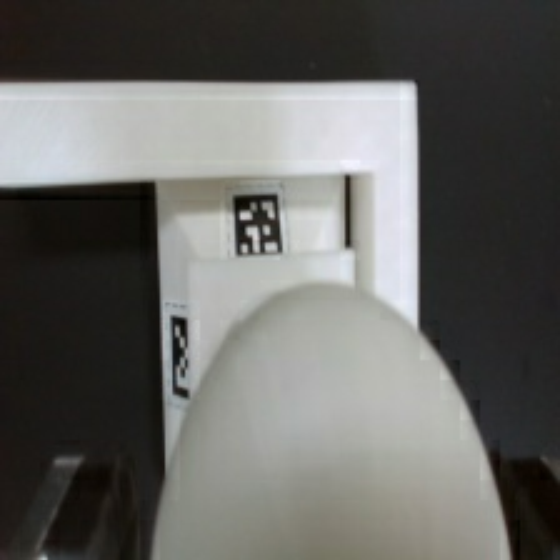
Input: What's the depth of the point at (263,168) in this frame? Roughly is fine.
Output: 160 mm
Input: Depth of the point at (166,148) from the viewer? Roughly is fine.
Output: 153 mm
Input: What's the range from the camera to the point at (143,443)? Roughly is fine.
Output: 188 mm
Input: Between the point at (428,36) and the point at (216,131), which is further from where the shot was taken?
Output: the point at (428,36)
Input: Which is further off, the point at (541,318) or the point at (273,38)?
Output: the point at (541,318)
Input: In three-dimensional space, how far apart are the point at (166,148) and the point at (263,168)? Roughly is fine.
Output: 38 mm
